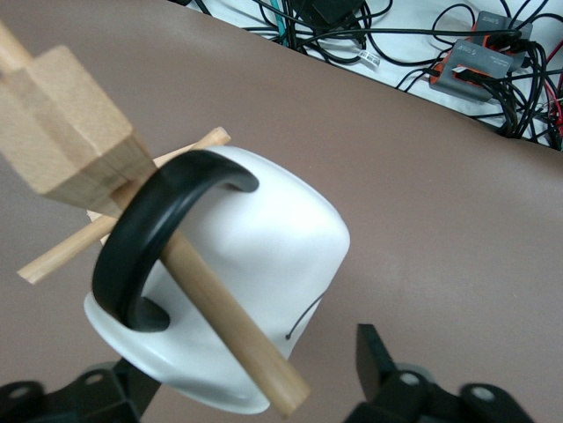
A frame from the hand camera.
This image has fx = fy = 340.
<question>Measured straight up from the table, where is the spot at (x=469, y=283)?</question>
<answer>0.000 m</answer>
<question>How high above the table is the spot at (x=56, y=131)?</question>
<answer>0.341 m</answer>
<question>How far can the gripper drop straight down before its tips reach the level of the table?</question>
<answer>0.255 m</answer>
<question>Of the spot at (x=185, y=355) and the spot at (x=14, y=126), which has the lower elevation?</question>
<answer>The spot at (x=185, y=355)</answer>
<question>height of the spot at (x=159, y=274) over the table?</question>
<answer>0.299 m</answer>
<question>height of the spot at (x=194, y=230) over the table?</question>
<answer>0.299 m</answer>
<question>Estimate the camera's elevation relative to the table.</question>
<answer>0.424 m</answer>
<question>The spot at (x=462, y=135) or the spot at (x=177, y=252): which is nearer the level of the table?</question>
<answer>The spot at (x=462, y=135)</answer>
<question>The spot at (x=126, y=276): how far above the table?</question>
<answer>0.331 m</answer>
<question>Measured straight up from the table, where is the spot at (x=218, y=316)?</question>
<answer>0.328 m</answer>
